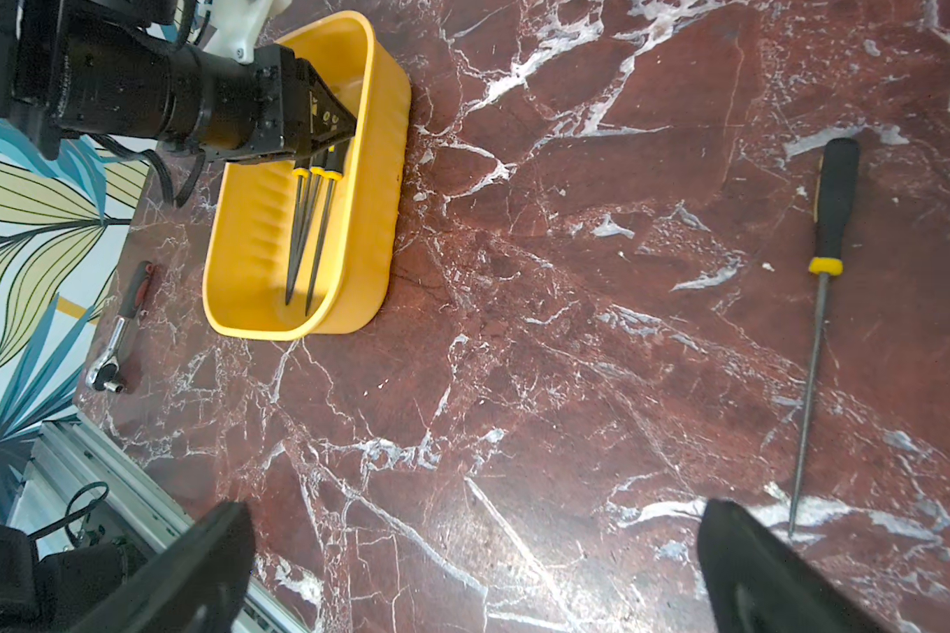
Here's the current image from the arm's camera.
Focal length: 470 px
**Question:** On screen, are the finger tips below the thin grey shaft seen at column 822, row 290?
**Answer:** yes

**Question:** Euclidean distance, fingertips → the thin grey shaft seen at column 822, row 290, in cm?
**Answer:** approx. 21.5cm

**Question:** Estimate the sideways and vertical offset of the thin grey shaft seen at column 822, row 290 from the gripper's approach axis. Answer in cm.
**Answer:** right 16.6cm and down 2.7cm

